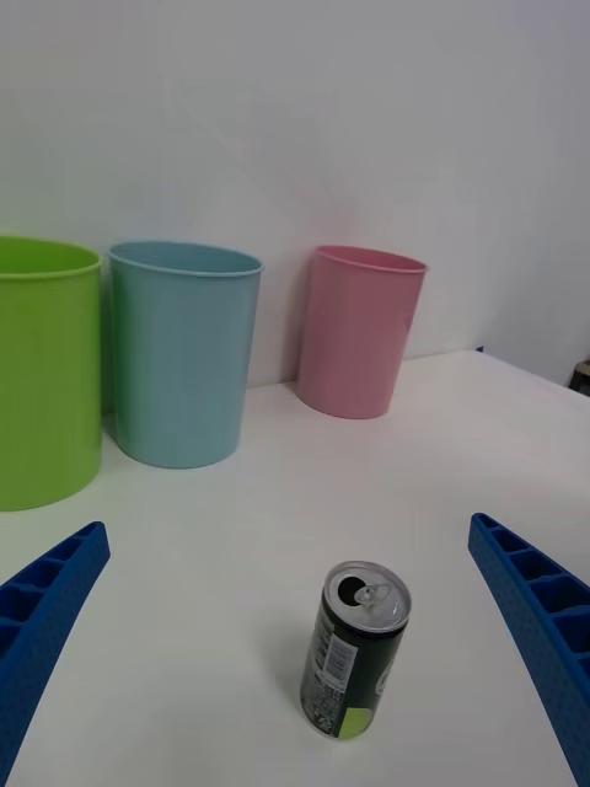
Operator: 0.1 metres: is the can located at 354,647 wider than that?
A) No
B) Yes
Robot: A) No
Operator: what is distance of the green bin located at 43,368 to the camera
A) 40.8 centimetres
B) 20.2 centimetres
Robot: A) 40.8 centimetres
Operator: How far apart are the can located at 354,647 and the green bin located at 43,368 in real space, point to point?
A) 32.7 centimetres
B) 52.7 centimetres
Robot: A) 32.7 centimetres
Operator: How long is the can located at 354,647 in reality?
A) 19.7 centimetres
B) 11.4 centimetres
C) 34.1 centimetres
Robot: B) 11.4 centimetres
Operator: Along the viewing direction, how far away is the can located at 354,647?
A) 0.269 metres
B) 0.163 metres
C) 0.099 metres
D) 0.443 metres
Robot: A) 0.269 metres
